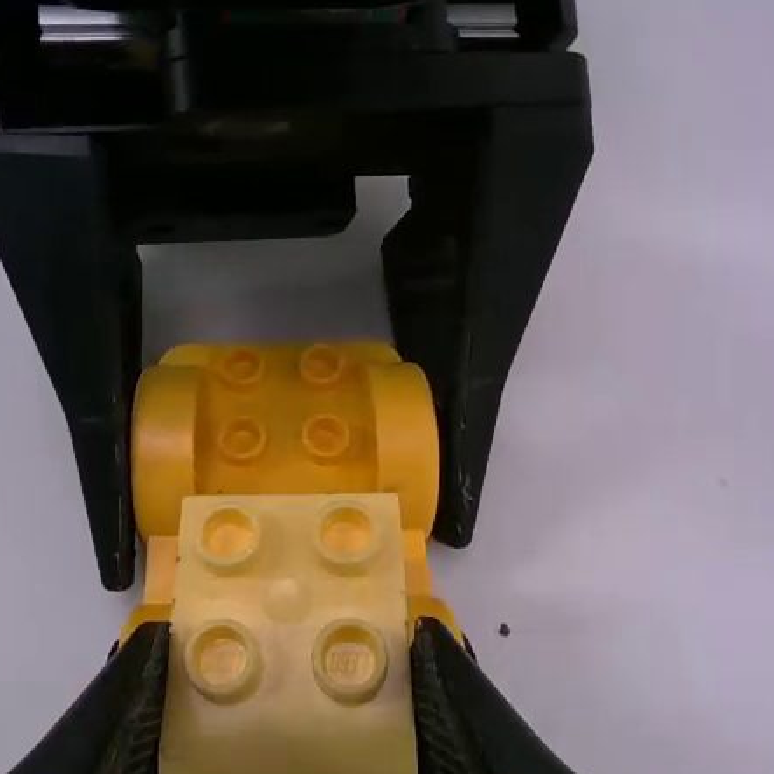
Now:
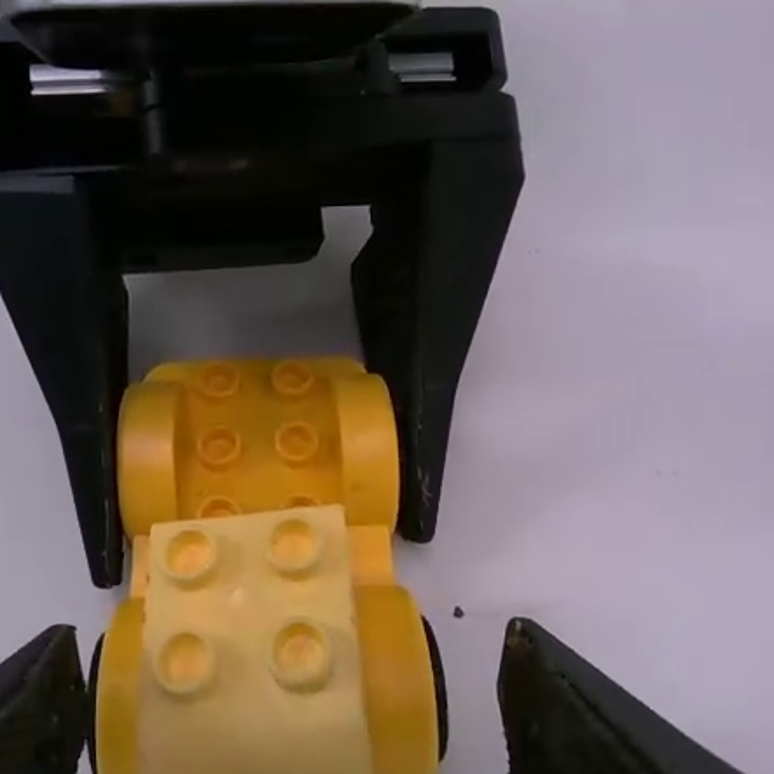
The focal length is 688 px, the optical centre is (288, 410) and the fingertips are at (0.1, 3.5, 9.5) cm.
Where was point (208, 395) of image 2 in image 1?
[231, 382]
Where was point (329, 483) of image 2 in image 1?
[361, 482]
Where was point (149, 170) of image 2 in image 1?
[171, 130]
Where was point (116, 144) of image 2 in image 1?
[135, 100]
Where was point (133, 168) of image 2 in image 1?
[154, 128]
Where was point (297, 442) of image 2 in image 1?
[327, 437]
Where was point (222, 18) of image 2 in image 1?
out of view
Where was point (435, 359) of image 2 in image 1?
[482, 348]
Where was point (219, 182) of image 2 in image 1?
[250, 146]
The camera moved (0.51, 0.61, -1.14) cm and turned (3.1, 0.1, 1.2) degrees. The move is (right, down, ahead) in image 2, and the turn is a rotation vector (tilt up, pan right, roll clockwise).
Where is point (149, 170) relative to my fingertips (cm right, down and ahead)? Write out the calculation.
In image 1: (171, 130)
Lens distortion: small
Corrected for the turn = (171, 130) rotated by (-3.1, -0.1, -1.2) degrees = (167, 175)
Parallax in x = 167 − 149 = 18 px
Pixels from centre = 167 − 288 = -121 px
Depth = (focal length × move right − pixels from centre × move ahead) ÷ parallax = (688 × 0.51 − (-121) × (-1.14)) ÷ 18 = (350.88 − 137.94) ÷ 18 = 212.94 ÷ 18 = 11.8 cm
Right of the camera = (x − centre x) × depth ÷ focal length = (149 − 288) × 11.8 ÷ 688 = -2.4 cm
Down from the camera = (y − centre y) × depth ÷ focal length = (170 − 410) × 11.8 ÷ 688 = -4.1 cm
Offset = (right, down, depth) − fingertips = (-2.4, -4.1, 11.8) − (0.1, 3.5, 9.5) = (-2.5, -7.6, 2.3) cm
Would closing now pinch that exact spot? no
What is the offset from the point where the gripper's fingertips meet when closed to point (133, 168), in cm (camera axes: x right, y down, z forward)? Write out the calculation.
In image 1: (154, 128)
Lens distortion: small
Corrected for the turn = (154, 128) rotated by (-3.1, -0.1, -1.2) degrees = (150, 173)
Parallax in x = 150 − 133 = 17 px
Pixels from centre = 150 − 288 = -138 px
Depth = (focal length × move right − pixels from centre × move ahead) ÷ parallax = (688 × 0.51 − (-138) × (-1.14)) ÷ 17 = (350.88 − 157.32) ÷ 17 = 193.56 ÷ 17 = 11.4 cm
Right of the camera = (x − centre x) × depth ÷ focal length = (133 − 288) × 11.4 ÷ 688 = -2.6 cm
Down from the camera = (y − centre y) × depth ÷ focal length = (168 − 410) × 11.4 ÷ 688 = -4.0 cm
Offset = (right, down, depth) − fingertips = (-2.6, -4.0, 11.4) − (0.1, 3.5, 9.5) = (-2.7, -7.5, 1.9) cm
Would closing now pinch that exact spot? no
